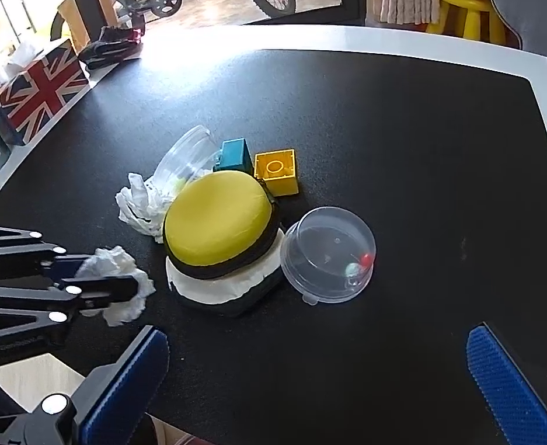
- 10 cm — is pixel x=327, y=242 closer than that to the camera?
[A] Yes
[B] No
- [B] No
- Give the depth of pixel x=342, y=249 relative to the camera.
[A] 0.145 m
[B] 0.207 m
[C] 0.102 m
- [B] 0.207 m
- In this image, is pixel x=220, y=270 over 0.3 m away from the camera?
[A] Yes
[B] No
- [B] No
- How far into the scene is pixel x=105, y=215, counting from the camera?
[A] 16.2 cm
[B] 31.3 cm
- [B] 31.3 cm
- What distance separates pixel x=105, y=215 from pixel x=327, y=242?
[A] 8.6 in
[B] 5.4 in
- [A] 8.6 in
